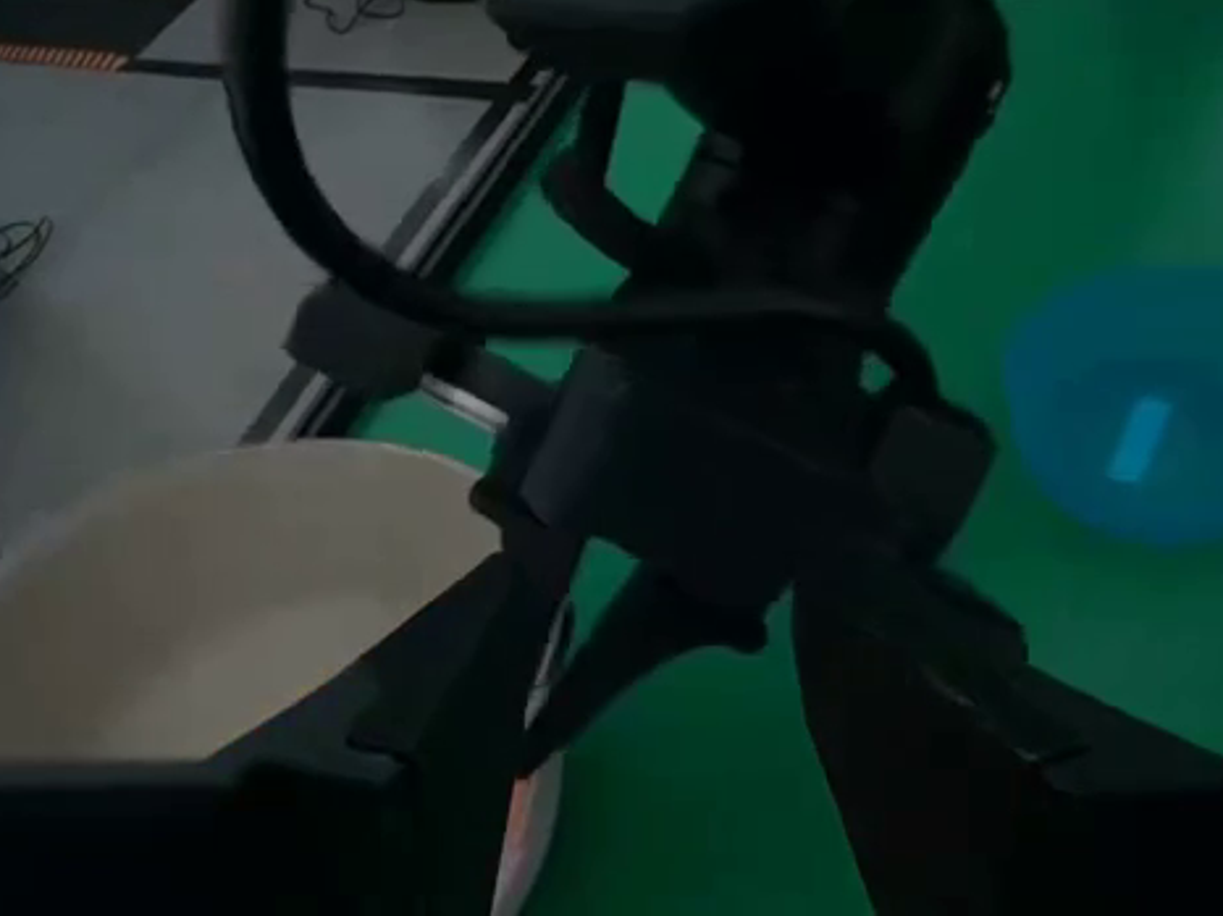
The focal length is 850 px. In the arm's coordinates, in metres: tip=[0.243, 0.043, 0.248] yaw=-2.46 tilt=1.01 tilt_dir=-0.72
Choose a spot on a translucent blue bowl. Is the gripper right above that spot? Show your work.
Translucent blue bowl: at (1182, 379)
Where the gripper would land: (806, 911)
Error right in the image ~ 0.190 m
Error up in the image ~ 0.195 m
Image right, in the arm's axes = (cos(yaw), sin(yaw)) = (cos(-2.46), sin(-2.46)) = (-0.777, -0.630)
Image up, in the arm's axes = (-sin(yaw), cos(yaw)) = (0.630, -0.777)
Move = error right * image right + error up * image up = 0.190 * (-0.777, -0.630) + 0.195 * (0.630, -0.777) = (-0.025, -0.271) m
Goal = tip + move = (0.243, 0.043) + (-0.025, -0.271) = (0.218, -0.228) m
Length of the move = sqrt((-0.025)**2 + (-0.271)**2) = 0.272 m
Lined up (within 0.02 m)? 0.272 >= 0.02, so no
